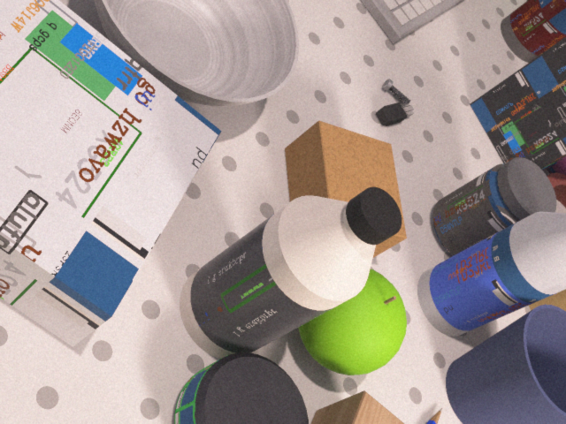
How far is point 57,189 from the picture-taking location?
48.6 cm

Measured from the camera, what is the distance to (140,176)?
1.719 ft

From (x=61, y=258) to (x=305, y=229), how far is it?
137mm

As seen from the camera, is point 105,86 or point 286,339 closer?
point 105,86

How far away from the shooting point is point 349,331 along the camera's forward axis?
0.568 metres

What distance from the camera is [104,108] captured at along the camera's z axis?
531 mm

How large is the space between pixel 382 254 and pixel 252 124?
15.5 centimetres

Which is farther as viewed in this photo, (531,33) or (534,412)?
(531,33)

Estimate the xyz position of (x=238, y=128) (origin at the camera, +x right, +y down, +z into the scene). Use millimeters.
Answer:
(-36, -67, 674)

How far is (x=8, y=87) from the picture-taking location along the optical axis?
495mm

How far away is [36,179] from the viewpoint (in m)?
0.480

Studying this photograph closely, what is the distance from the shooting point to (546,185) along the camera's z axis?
72.7cm

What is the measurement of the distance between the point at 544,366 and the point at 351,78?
12.16 inches

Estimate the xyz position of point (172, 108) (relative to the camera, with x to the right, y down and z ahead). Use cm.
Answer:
(-7.4, -6.9, 56.4)

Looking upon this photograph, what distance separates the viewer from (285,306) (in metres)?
0.501

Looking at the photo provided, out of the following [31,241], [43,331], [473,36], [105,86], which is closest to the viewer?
[31,241]

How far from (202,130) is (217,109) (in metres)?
0.102
